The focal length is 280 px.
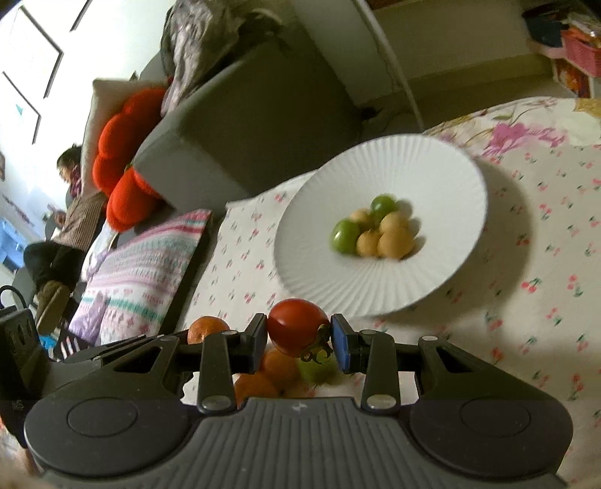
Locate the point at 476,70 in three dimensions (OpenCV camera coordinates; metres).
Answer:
(0.733, -0.762, 0.778)

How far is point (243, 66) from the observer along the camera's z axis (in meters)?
0.460

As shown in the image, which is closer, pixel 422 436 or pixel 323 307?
pixel 422 436

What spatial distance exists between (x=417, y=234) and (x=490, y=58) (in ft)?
3.744

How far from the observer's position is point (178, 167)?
41.7 centimetres

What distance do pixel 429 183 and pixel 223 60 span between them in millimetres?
528

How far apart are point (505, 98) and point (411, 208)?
973mm

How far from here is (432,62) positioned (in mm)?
831

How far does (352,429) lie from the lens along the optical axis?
0.158 ft

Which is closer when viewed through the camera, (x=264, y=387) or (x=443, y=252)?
(x=443, y=252)

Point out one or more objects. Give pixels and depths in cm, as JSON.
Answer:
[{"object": "seated person", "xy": [64, 233], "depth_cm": 105.3}, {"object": "red tomato", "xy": [296, 325], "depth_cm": 13.1}, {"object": "white ribbed plate", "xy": [432, 161], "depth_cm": 24.3}, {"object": "striped pillow", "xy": [143, 271], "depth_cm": 42.1}, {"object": "green fruit", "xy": [316, 370], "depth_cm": 20.9}]

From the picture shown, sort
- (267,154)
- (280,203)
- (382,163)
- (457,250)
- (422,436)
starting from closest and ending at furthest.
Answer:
(422,436), (457,250), (382,163), (280,203), (267,154)

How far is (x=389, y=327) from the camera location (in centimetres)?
21.6

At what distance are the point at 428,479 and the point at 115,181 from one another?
2.804 ft

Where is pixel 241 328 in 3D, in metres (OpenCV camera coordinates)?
(-0.065, 0.083, 0.311)

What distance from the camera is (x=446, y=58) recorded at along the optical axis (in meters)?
0.792

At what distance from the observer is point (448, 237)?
0.199m

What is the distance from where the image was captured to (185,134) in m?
0.358
